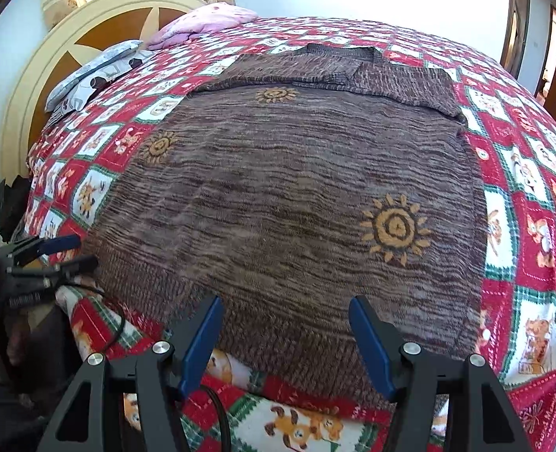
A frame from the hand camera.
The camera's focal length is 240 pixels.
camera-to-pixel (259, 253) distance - 0.172 m.
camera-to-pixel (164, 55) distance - 0.751 m.
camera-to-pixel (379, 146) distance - 0.202 m.
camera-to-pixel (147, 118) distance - 0.316 m.
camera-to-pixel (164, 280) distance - 0.172 m.
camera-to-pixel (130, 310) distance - 0.173 m.
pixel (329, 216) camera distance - 0.176 m.
